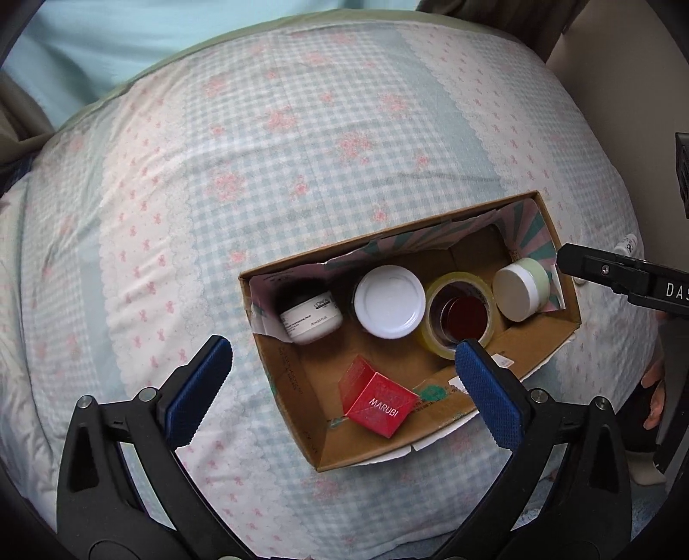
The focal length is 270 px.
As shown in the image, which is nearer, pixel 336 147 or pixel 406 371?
pixel 406 371

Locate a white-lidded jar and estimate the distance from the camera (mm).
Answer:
(389,300), 242 mm

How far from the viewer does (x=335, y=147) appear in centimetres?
32.3

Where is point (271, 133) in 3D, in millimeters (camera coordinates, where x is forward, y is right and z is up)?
(321, -102, 177)

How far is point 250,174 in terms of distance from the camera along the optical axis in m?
0.31

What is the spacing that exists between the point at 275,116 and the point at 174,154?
161 millimetres

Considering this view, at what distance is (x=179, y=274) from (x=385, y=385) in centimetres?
26.4

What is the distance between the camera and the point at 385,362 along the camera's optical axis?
0.28 m

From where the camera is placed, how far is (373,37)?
37.6cm

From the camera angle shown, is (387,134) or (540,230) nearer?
(540,230)

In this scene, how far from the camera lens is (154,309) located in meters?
0.27

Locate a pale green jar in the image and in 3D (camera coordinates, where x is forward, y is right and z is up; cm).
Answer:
[522,288], at (25.2, 19.8, -2.8)

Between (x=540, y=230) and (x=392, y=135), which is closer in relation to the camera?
(x=540, y=230)

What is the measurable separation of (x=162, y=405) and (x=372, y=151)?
34.1 centimetres

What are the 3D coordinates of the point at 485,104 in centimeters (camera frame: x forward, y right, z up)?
(36.7, 25.0, 28.5)

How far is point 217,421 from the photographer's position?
24.9 centimetres

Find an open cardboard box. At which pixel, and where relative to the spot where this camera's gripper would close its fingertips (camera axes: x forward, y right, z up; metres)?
[443,416], offset (0.061, 0.084, -0.097)

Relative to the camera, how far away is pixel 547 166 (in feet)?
1.17

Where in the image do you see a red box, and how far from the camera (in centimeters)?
[375,402], 17.3 centimeters

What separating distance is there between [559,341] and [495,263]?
0.455ft

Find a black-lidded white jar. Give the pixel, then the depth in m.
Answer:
[309,312], 0.232 m

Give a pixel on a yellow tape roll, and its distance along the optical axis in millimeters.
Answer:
[458,314], 261 millimeters

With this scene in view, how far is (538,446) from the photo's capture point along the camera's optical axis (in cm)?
4.3
